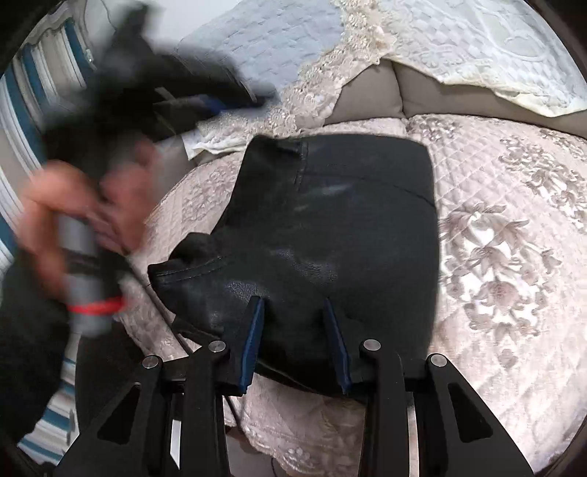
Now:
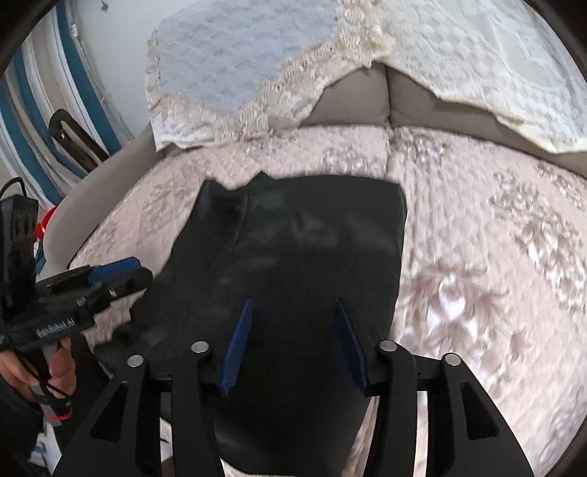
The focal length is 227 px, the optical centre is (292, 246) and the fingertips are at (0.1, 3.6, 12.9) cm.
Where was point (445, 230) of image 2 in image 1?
[465, 183]
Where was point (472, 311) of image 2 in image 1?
[501, 237]
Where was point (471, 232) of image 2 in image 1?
[487, 182]
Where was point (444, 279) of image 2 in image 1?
[471, 217]
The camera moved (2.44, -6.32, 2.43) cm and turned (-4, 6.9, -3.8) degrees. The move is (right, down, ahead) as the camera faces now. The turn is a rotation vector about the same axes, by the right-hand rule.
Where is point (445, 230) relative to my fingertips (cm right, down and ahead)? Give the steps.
Same point in image 1: (465, 183)
Lens distortion: too large to triangulate
Depth ≈ 21.0 cm
Right of the camera ≈ 17.1 cm
Down from the camera ≈ -1.8 cm
From the fingertips = (right, down, depth) − fingertips = (17.1, -1.8, 21.0) − (0.1, 3.6, 12.9) = (17.0, -5.4, 8.1) cm
Would closing now pinch that exact spot? no
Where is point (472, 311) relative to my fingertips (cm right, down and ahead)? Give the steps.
Same point in image 1: (501, 237)
Lens distortion: too large to triangulate
Depth ≈ 14.3 cm
Right of the camera ≈ 15.6 cm
Down from the camera ≈ 5.6 cm
From the fingertips = (right, down, depth) − fingertips = (15.6, 5.6, 14.3) − (0.1, 3.6, 12.9) = (15.5, 2.0, 1.4) cm
Would closing now pinch that exact spot? no
